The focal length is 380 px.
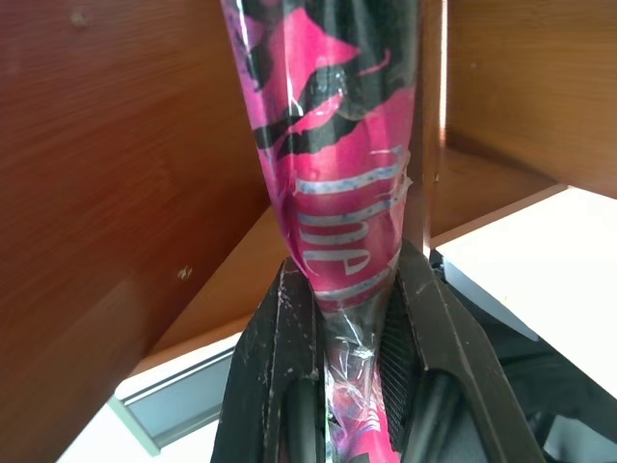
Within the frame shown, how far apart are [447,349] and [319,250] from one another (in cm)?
2.6

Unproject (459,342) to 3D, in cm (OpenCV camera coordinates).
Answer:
(2.4, 1.8, 6.1)

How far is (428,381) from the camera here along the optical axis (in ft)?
0.20

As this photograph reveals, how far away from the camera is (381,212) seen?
0.199ft

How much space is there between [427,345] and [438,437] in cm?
1.6

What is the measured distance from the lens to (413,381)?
62 millimetres

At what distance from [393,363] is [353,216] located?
0.03 m

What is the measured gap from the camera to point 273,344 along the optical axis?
0.06 m

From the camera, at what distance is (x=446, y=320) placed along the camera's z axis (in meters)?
0.06

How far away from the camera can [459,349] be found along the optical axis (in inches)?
2.39

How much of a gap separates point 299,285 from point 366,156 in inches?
1.13

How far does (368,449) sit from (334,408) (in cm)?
1.4

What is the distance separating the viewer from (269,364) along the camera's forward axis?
6.2 centimetres

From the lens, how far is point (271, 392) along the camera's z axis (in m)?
0.06

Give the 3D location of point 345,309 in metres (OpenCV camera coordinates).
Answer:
(0.007, 0.014, 0.070)

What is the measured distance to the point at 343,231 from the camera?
2.40 inches

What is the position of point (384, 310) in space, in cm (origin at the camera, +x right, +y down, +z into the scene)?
(1.4, 1.5, 7.2)
